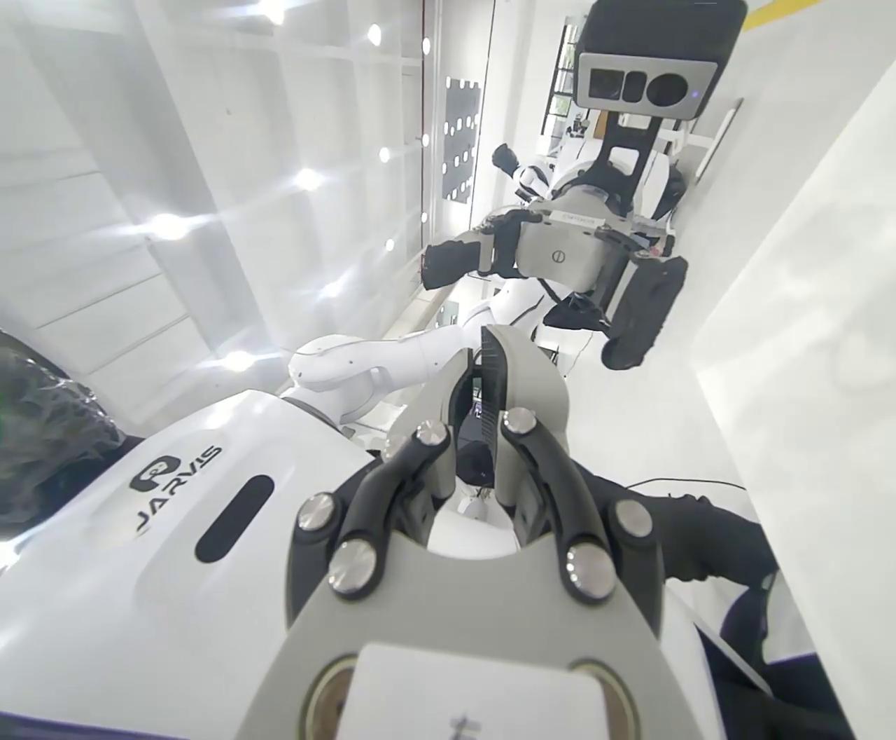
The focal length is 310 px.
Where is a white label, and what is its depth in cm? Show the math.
Pixel: (406, 692)
Edge pixels: (349, 691), (601, 691)
Apparent size = 601 - 349 = 252 px
Physical size ~ 3.6 cm
Depth = focal length * physical size / apparent size = 310 * 3.6 / 252 = 4.4 cm
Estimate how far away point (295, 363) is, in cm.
47.9
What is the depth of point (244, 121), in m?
3.222
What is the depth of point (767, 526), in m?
0.309
